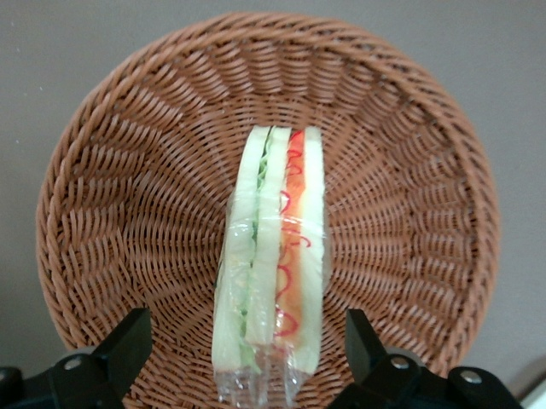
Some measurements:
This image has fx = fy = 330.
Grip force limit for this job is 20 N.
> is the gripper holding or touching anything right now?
No, the gripper is open and not holding anything.
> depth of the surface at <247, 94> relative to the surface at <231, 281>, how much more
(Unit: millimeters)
By about 80 millimetres.
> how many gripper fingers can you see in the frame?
Two gripper fingers are visible.
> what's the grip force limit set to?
20 N
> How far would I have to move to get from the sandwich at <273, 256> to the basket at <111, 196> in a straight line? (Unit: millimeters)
It comes to 138 millimetres.
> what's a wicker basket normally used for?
holding or carrying things
